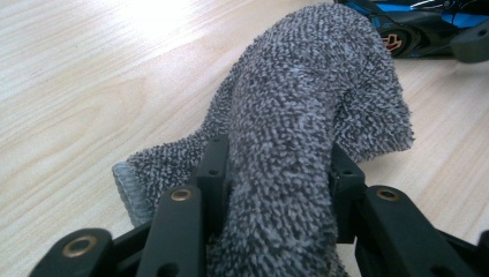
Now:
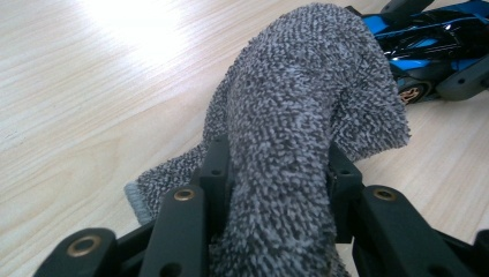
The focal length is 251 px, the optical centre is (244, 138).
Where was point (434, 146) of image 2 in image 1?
[467, 89]
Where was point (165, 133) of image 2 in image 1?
[191, 73]
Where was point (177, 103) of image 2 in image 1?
[201, 45]
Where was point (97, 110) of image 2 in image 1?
[120, 50]
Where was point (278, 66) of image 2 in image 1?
moved
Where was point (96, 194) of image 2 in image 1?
[125, 128]
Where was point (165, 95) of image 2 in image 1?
[189, 37]
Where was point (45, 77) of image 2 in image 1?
[64, 19]
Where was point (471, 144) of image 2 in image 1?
out of view
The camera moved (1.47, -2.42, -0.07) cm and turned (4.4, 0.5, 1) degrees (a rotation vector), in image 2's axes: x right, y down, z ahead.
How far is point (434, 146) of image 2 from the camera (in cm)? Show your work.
Match in image 1: (467, 89)
Lens distortion: small
Corrected for the turn = (467, 89) rotated by (-4.4, -0.5, -1) degrees = (460, 105)
Parallax in y = 105 − 146 = -41 px
Pixels from centre = 105 − 138 = -33 px
Depth = (focal length × move down − pixels from centre × move ahead) / parallax = (251 × (-2.42) − (-33) × (-0.07)) / (-41) = (-607.42 − 2.31) / (-41) = -609.73 / (-41) = 14.9 cm
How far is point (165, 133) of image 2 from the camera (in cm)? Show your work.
Match in image 1: (191, 73)
Lens distortion: small
Corrected for the turn = (191, 73) rotated by (-4.4, -0.5, -1) degrees = (189, 94)
Parallax in y = 94 − 133 = -39 px
Pixels from centre = 94 − 138 = -44 px
Depth = (focal length × move down − pixels from centre × move ahead) / parallax = (251 × (-2.42) − (-44) × (-0.07)) / (-39) = (-607.42 − 3.08) / (-39) = -610.5 / (-39) = 15.7 cm
